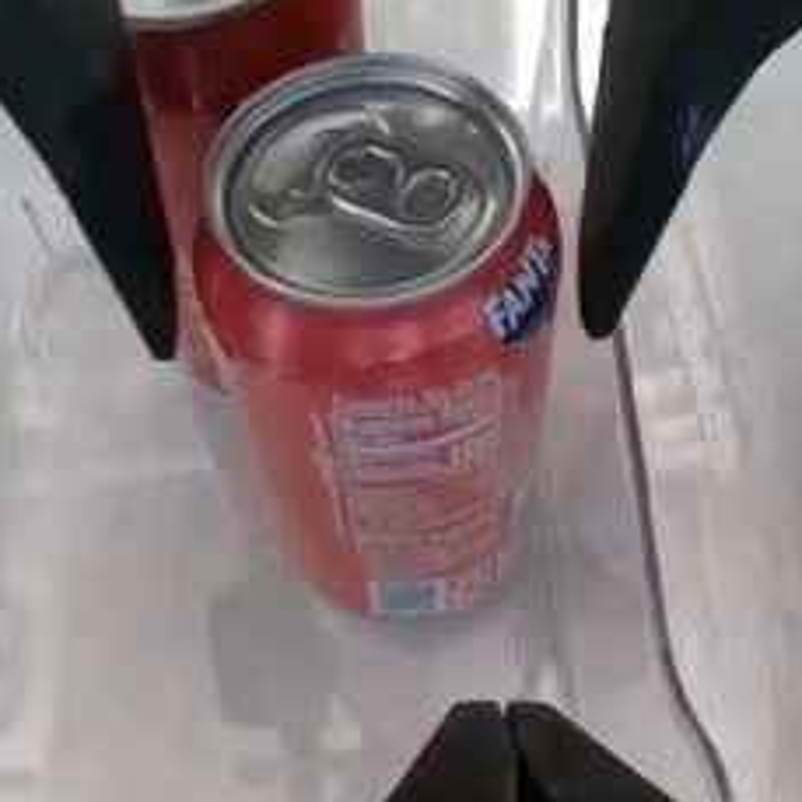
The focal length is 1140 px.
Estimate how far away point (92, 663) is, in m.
0.292
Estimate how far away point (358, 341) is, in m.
0.186
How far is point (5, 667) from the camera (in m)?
0.293
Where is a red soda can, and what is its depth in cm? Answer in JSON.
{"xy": [372, 264], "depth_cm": 18.4}
